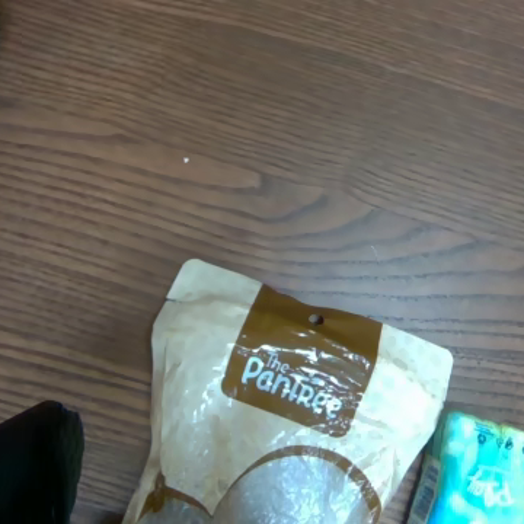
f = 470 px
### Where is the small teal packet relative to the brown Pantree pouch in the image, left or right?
Right.

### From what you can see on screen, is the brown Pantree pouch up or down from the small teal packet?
Up.

